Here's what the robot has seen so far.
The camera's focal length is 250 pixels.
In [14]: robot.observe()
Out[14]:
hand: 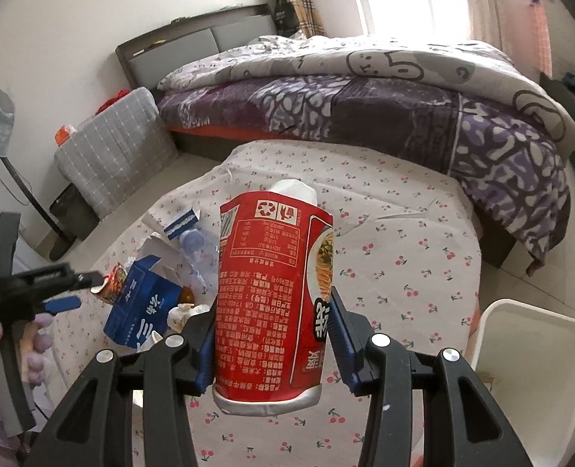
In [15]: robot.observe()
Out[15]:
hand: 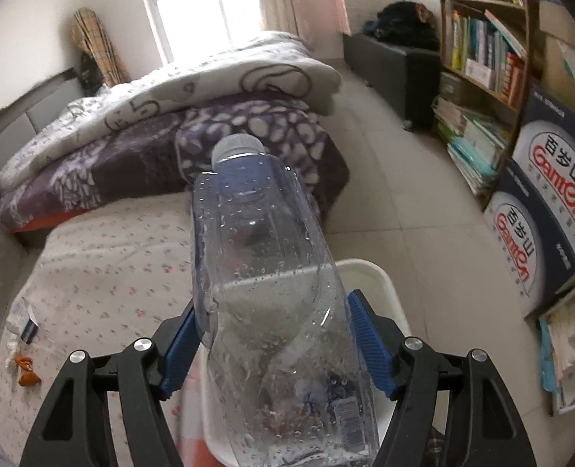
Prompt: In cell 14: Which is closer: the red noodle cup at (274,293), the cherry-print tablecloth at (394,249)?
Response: The red noodle cup

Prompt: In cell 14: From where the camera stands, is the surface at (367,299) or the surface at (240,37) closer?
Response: The surface at (367,299)

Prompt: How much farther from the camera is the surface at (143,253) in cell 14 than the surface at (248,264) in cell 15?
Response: 7.3 inches

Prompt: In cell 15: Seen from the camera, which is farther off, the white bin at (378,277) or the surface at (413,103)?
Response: The surface at (413,103)

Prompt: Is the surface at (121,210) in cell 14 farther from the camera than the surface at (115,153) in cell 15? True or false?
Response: True

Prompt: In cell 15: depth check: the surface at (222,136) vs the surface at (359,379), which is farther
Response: The surface at (222,136)

